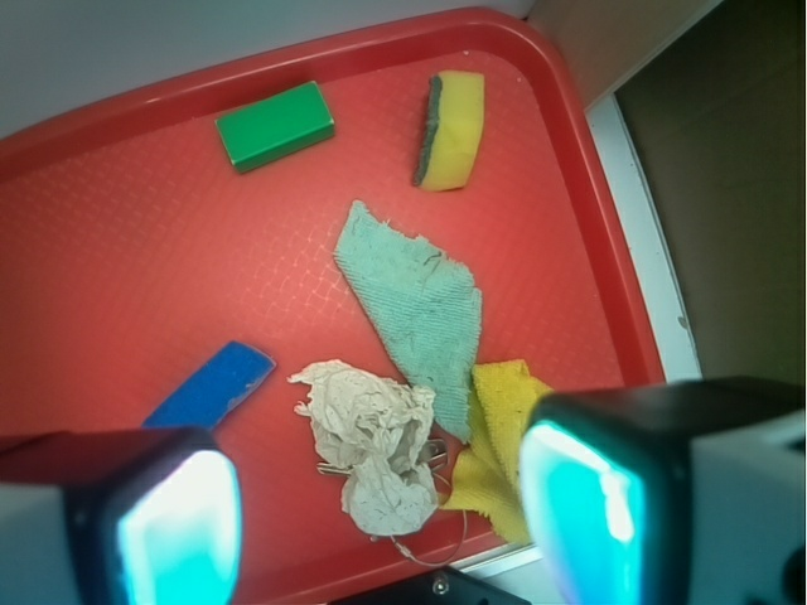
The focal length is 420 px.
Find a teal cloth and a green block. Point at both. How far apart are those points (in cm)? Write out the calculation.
Teal cloth: pixel (421, 299), depth ~ 22.6 cm
Green block: pixel (293, 120), depth ~ 22.3 cm
Gap in the image plane ~ 12.0 cm
Depth gap = 22.6 - 22.3 = 0.3 cm
Total distance = sqrt(gap in the image plane**2 + depth gap**2) = sqrt(12.0**2 + 0.3**2) = 12.0 cm
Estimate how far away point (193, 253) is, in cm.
22.8
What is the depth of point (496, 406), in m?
0.198
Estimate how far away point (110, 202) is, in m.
0.224
